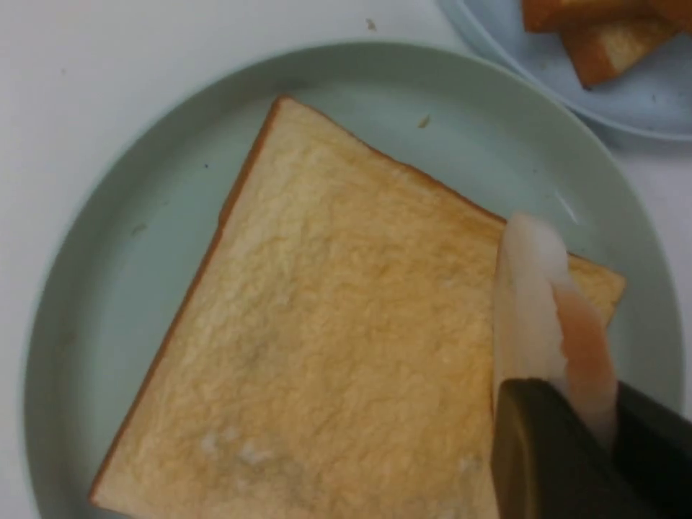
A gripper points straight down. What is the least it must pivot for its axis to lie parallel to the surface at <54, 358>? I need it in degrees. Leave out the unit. 42
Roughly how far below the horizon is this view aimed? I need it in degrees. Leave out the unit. 71
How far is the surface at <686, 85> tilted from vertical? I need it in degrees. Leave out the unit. 76
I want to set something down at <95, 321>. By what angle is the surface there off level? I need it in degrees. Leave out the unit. 24
